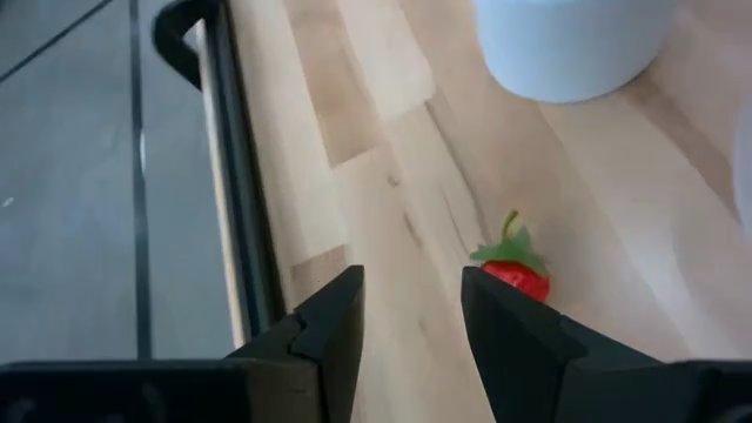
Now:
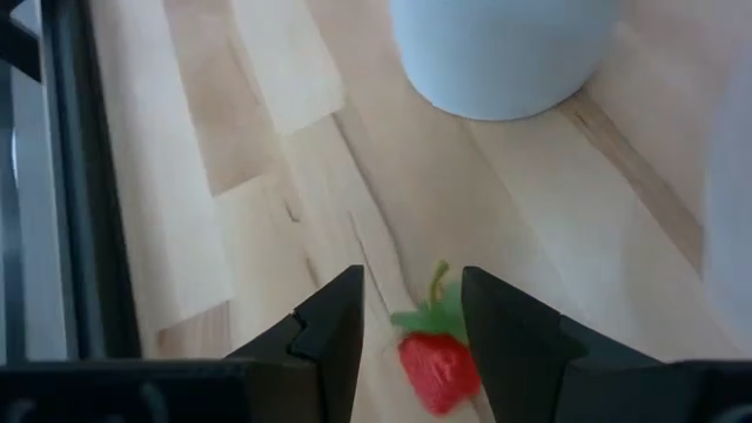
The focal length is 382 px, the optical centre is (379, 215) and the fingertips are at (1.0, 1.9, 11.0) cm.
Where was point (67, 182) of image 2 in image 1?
[231, 169]
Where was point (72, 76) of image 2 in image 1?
[229, 89]
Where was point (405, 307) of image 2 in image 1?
[481, 248]
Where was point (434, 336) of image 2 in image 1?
[505, 263]
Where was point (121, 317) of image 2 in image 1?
[267, 256]
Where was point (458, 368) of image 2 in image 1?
[524, 284]
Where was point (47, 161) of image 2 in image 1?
[213, 151]
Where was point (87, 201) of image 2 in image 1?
[242, 175]
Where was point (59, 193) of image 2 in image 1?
[224, 176]
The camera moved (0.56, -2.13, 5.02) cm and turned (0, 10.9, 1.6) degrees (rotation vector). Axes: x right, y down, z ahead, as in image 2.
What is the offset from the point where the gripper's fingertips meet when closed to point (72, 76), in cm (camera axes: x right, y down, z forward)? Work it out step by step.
Same point in image 1: (229, 89)
Lens distortion: small
With the camera's turn undone = (229, 89) rotated by (0, -10.9, -1.6) degrees = (133, 82)
Parallax in x = 133 - 72 = 61 px
Pixels from centre = 133 - 379 = -246 px
Depth = (focal length × move right - pixels from centre × move ahead) / parallax = (382 × 0.56 - (-246) × 5.02) / 61 = (213.92 - (-1234.92)) / 61 = 1448.84 / 61 = 23.8 cm
Right of the camera ≈ -19.5 cm
Down from the camera ≈ -8.8 cm
From the fingertips = (right, down, depth) - fingertips = (-19.5, -8.8, 23.8) - (1.0, 1.9, 11.0) = (-20.5, -10.7, 12.8) cm
Is that point where the fingertips would close? no
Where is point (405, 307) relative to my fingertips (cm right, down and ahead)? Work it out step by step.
Same point in image 1: (481, 248)
Lens distortion: small
With the camera's turn undone = (481, 248) rotated by (0, -10.9, -1.6) degrees = (407, 245)
Parallax in y = 245 - 307 = -62 px
Pixels from centre = 245 - 215 = 30 px
Depth = (focal length × move down - pixels from centre × move ahead) / parallax = (382 × (-2.13) - 30 × 5.02) / (-62) = (-813.66 - 150.6) / (-62) = -964.26 / (-62) = 15.6 cm
Right of the camera = (x - centre x) × depth / focal length = (405 - 379) × 15.6 / 382 = 1.1 cm
Down from the camera = (y - centre y) × depth / focal length = (307 - 215) × 15.6 / 382 = 3.8 cm
From the fingertips = (right, down, depth) - fingertips = (1.1, 3.8, 15.6) - (1.0, 1.9, 11.0) = (0.1, 1.9, 4.6) cm
Is that point where the fingertips would close? no
